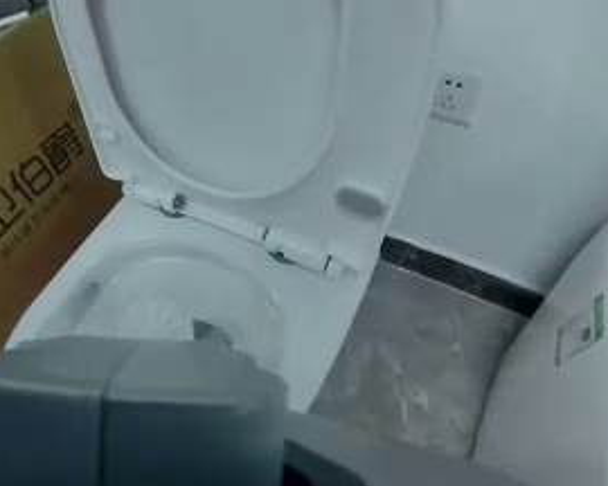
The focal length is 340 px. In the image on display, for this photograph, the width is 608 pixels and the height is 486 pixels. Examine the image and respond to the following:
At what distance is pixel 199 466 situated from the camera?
0.203 ft

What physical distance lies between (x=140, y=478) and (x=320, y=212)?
0.948 ft

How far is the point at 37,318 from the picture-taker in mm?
337

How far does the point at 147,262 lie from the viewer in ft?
1.514

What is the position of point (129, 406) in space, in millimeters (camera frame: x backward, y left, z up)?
(-56, 30, -32)

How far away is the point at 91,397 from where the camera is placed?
5.2cm

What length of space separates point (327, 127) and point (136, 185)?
282 millimetres

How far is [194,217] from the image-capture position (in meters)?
0.429

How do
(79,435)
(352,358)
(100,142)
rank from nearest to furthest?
(79,435), (100,142), (352,358)

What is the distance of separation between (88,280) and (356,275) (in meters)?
0.343

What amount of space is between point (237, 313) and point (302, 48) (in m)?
0.368

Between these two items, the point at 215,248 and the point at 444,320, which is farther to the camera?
the point at 444,320

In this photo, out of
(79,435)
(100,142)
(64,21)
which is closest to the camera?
(79,435)

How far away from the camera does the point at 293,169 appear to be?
31.1 cm

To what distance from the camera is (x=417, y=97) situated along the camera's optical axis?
226 millimetres

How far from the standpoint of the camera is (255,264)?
412mm

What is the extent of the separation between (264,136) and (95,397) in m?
0.279

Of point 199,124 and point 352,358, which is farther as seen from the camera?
point 352,358

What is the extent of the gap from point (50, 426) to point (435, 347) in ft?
2.727

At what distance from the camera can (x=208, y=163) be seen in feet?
1.146

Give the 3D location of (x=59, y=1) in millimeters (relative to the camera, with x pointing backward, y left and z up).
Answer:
(-232, 215, 252)

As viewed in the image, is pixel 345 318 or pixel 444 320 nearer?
pixel 345 318

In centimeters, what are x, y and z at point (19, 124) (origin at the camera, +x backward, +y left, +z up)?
(-38.7, 43.1, 19.8)
